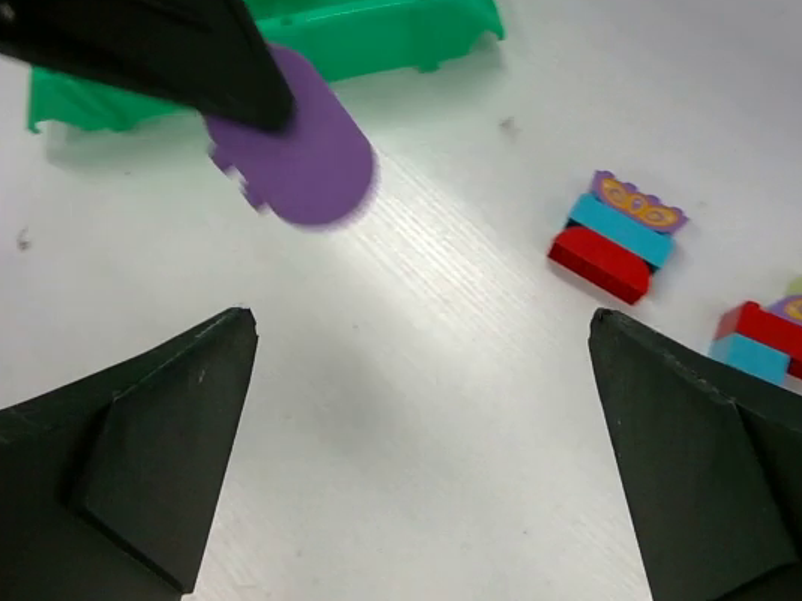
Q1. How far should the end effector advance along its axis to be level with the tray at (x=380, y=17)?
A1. 275 mm.

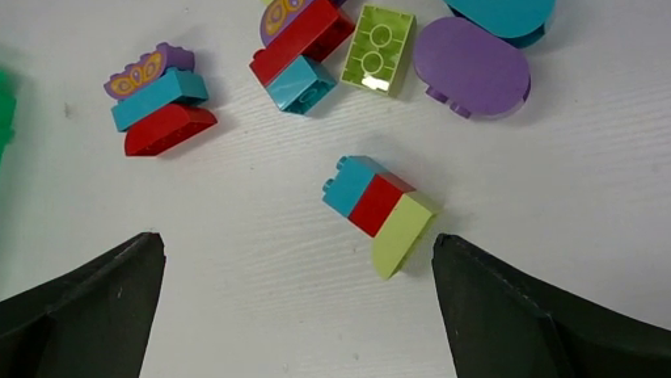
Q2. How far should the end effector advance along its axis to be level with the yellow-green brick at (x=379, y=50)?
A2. 169 mm.

